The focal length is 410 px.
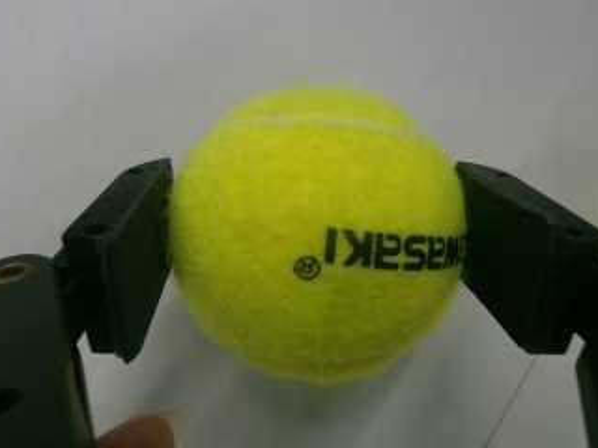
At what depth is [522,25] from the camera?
175 millimetres

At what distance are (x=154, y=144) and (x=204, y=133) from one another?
1.8 cm

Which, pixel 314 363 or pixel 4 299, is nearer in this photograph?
pixel 4 299

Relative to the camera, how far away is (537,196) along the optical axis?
8.6cm

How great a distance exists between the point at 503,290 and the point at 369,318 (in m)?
0.032

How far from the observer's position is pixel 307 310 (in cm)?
7.8

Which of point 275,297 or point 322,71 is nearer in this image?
point 275,297

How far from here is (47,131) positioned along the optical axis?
0.136 metres

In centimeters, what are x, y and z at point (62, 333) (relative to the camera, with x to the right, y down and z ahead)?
(-3.5, 1.6, 5.8)

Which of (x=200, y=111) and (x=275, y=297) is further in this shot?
(x=200, y=111)

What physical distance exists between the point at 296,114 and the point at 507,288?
0.191 ft

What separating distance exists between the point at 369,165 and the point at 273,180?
0.061ft

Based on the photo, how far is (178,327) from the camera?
11.6 centimetres

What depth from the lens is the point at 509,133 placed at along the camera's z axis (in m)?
0.153

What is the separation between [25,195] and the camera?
0.417 feet

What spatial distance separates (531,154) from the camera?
5.92 inches

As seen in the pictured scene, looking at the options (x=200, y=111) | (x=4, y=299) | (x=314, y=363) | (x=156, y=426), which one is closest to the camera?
(x=4, y=299)

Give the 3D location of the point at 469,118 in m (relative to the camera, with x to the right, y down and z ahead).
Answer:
(0.064, -0.040, 0.153)

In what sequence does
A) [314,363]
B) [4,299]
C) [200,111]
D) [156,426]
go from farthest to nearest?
[200,111]
[156,426]
[314,363]
[4,299]

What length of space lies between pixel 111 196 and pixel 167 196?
1.5 cm

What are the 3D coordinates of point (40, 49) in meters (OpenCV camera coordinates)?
(-0.099, -0.067, 0.149)

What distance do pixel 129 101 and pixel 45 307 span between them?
102mm

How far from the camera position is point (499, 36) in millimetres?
171
